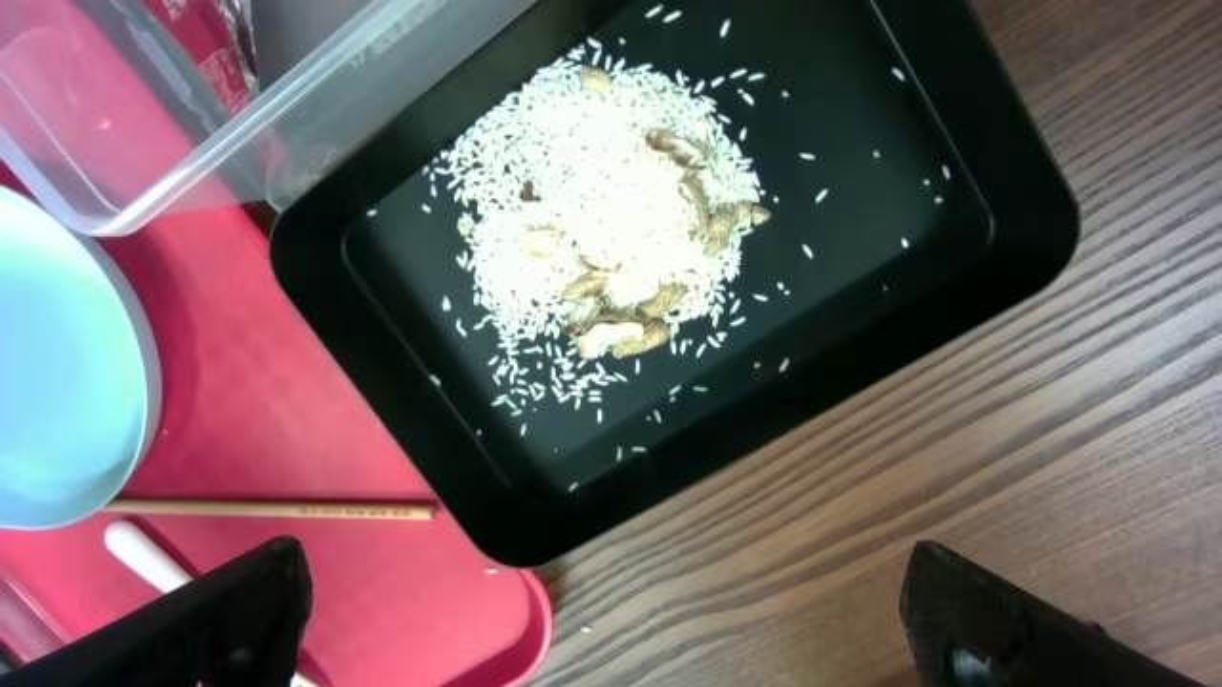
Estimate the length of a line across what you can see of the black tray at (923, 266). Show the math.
True size ≈ 27.3 cm
Opposite edges: (358, 386), (983, 37)
Size in the image = sqrt((983 - 358)^2 + (386 - 37)^2) = 716 px
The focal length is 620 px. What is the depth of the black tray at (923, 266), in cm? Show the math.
Depth = focal length * true size / size in the image = 620 * 27.3 / 716 = 23.6 cm
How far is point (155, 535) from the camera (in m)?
0.34
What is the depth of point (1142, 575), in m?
0.28
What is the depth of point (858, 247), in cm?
26.1
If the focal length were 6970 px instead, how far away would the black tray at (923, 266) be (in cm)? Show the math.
Depth = focal length * true size / size in the image = 6970 * 27.3 / 716 = 265.8 cm
